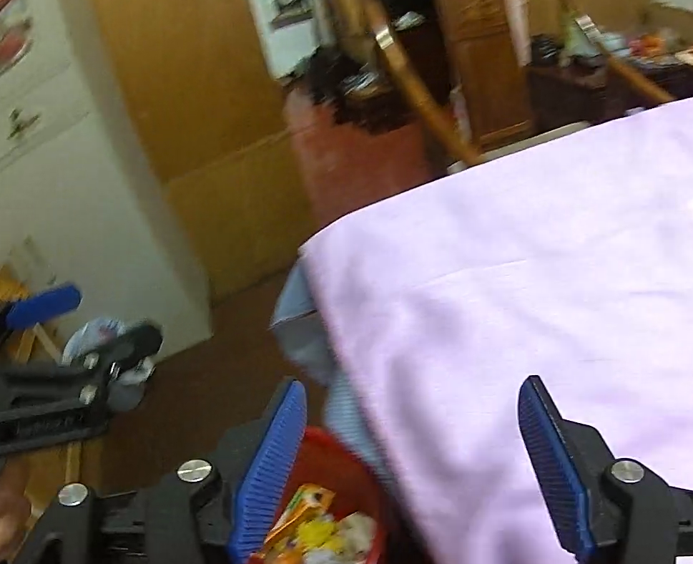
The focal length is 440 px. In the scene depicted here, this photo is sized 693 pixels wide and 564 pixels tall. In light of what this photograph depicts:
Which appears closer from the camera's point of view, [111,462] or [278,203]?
[111,462]

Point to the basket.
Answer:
(355, 474)

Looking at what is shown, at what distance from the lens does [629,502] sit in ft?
0.193

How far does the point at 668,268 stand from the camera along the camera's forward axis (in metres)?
0.226

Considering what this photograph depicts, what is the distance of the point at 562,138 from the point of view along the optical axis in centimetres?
36.5

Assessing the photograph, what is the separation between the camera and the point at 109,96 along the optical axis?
3.710ft

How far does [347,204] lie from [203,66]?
3.685ft

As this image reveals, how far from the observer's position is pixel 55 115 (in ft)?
3.049

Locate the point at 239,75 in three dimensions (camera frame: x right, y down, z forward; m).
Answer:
(-0.397, -0.716, 1.411)

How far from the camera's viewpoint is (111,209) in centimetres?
113.4

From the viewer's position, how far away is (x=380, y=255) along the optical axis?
0.967ft

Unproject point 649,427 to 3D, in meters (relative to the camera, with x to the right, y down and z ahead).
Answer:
(0.136, 0.069, 0.160)

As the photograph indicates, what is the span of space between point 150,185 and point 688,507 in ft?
5.054

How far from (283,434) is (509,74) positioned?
1.044 metres

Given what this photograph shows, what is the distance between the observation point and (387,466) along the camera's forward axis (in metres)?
0.211

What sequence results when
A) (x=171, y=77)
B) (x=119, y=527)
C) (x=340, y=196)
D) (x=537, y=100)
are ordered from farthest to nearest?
(x=340, y=196) > (x=537, y=100) > (x=171, y=77) > (x=119, y=527)

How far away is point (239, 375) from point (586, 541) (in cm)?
135.2

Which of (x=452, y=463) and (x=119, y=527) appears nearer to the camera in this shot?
(x=119, y=527)
